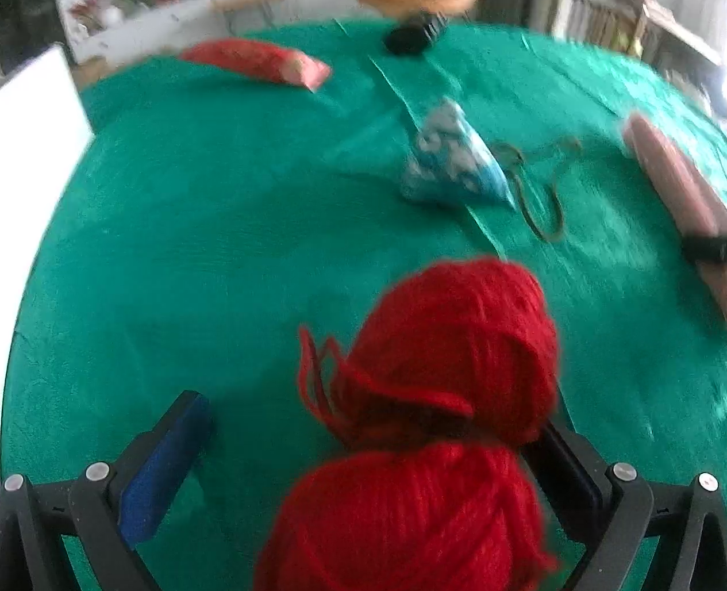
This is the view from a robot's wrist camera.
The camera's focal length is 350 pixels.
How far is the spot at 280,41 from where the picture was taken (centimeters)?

Its depth is about 31.1 cm.

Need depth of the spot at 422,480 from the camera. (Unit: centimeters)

Its depth is about 6.1 cm.

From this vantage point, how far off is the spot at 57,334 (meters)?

The camera is 0.117 m from the spot at 57,334.

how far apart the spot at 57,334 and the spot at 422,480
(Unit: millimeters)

approx 163 mm

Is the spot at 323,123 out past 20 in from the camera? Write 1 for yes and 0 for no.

0

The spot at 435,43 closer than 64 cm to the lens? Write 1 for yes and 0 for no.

1

